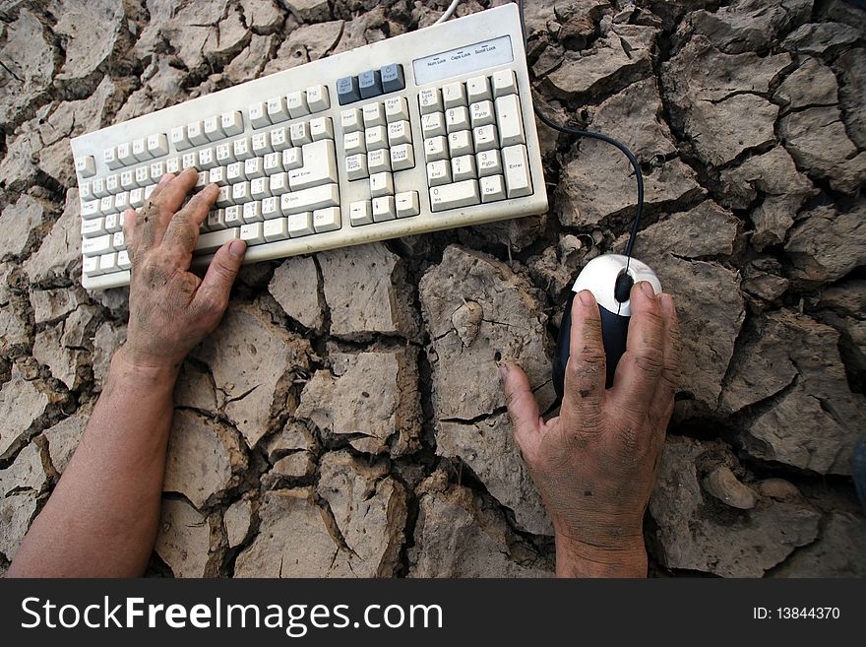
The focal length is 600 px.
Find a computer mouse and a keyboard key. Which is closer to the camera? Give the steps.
Computer mouse: pixel (610, 306), depth ≈ 40.4 cm
Keyboard key: pixel (310, 199), depth ≈ 46.9 cm
Comparison: 40.4 < 46.9
Answer: computer mouse
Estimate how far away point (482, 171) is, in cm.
43.5
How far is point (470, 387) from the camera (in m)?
0.475
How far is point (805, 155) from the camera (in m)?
0.444
